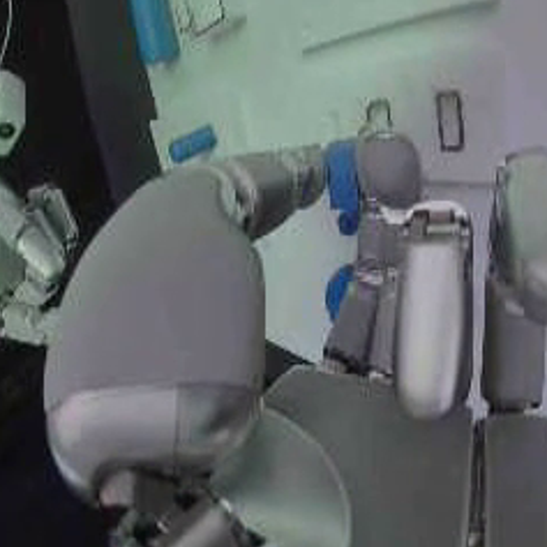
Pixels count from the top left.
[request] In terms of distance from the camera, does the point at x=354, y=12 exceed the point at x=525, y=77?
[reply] yes
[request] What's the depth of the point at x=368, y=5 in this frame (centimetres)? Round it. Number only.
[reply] 12
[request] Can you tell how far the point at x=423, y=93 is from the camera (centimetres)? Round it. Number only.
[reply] 12
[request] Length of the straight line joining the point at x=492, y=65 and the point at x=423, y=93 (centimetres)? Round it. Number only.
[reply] 3
